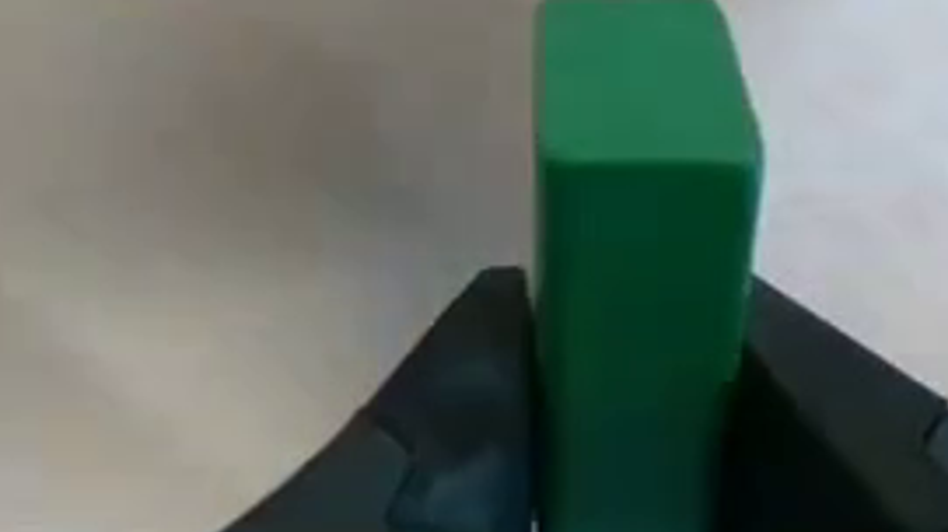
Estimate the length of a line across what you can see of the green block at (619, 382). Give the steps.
Actual size ≈ 1.4 cm
Edge pixels: (542, 381), (727, 384)
Size in the image = √((727 − 542)² + (384 − 381)²) = 185 px
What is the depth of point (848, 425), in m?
0.072
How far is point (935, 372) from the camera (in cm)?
14.9
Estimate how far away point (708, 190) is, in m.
0.076
